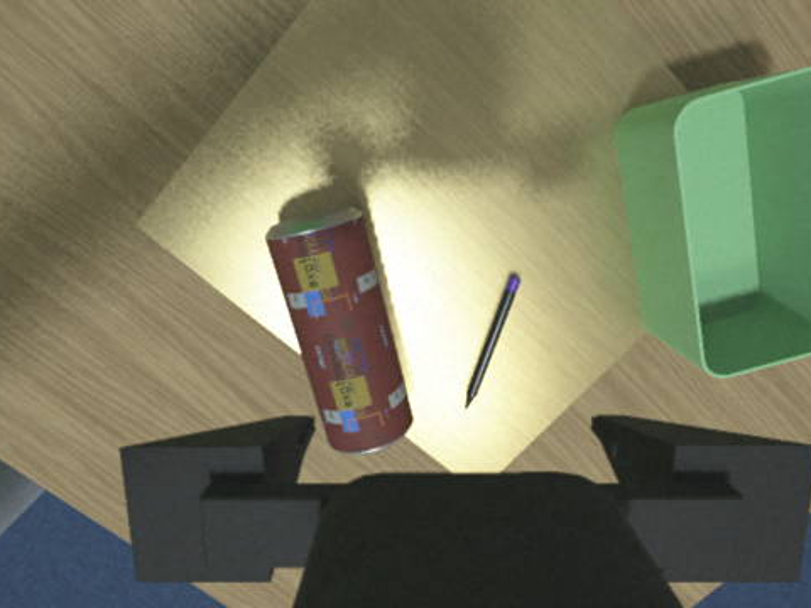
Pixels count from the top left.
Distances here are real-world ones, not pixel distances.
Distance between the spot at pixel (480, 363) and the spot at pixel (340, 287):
11.2 centimeters
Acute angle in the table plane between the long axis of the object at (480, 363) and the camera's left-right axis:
72°
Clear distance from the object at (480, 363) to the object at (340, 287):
3.8 centimeters
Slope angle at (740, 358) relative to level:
90°
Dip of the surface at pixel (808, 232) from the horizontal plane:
90°
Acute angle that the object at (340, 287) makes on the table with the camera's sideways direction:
77°
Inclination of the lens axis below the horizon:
74°
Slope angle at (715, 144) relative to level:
0°
